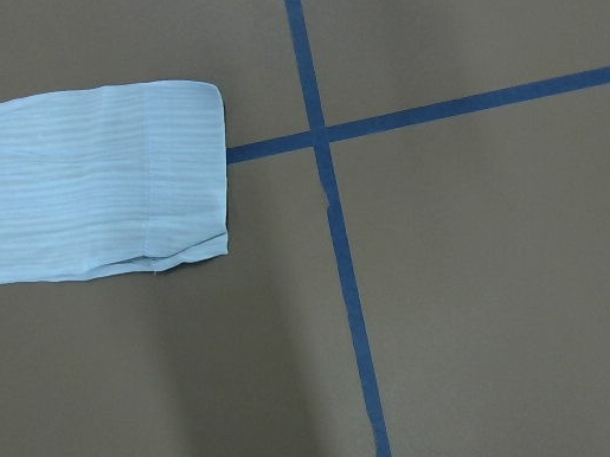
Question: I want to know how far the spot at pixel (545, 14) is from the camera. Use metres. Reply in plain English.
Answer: The depth is 0.327 m.

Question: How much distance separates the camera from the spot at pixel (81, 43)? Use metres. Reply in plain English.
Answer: I'd say 0.356 m.

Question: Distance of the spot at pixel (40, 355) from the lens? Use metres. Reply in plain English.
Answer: Maybe 0.369 m.

